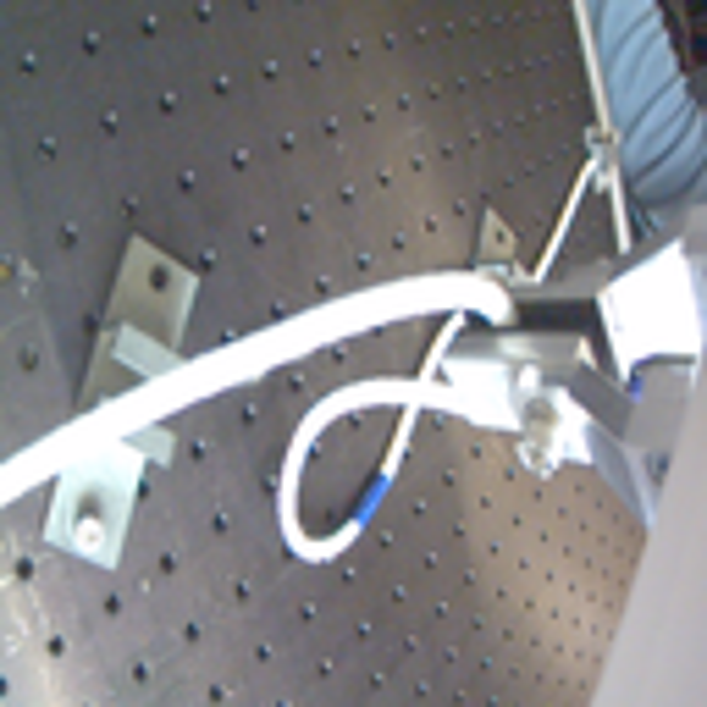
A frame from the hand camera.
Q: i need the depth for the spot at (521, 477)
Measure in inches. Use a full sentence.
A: Seen from the camera, the spot at (521, 477) lies at a depth of 13.6 in.
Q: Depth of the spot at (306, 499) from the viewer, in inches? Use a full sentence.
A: In this image, the depth of the spot at (306, 499) is roughly 9.9 in.
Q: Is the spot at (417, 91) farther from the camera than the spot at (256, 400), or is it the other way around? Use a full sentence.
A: Measured from the camera, the farther of the spot at (417, 91) and the spot at (256, 400) is the spot at (417, 91).
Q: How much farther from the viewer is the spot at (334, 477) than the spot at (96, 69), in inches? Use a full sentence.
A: Compared with the spot at (96, 69), the spot at (334, 477) is farther from the lens by 2.6 in.
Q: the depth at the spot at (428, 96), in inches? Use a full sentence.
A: The spot at (428, 96) is at a depth of 11.8 in.
